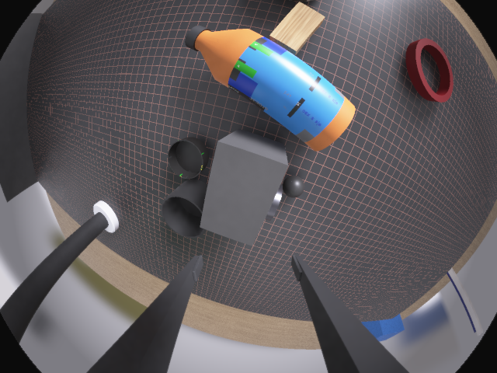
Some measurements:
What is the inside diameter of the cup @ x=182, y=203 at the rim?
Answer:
6.8 centimetres
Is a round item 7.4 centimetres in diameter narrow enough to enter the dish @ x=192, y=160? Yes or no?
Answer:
no
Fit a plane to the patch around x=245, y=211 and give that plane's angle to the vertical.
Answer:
90°
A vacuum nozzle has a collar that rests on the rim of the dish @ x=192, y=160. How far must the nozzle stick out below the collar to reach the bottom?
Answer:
1.9 centimetres
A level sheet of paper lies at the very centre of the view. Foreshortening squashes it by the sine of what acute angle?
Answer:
62°
